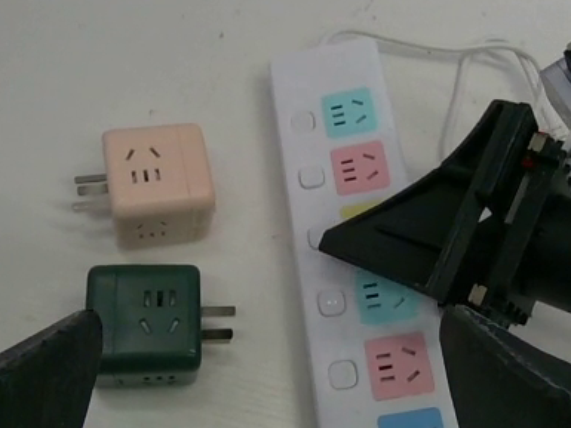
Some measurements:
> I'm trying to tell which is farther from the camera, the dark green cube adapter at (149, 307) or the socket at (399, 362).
The socket.
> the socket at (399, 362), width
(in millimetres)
35 mm.
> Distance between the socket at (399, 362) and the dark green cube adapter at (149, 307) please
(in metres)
0.145 m.
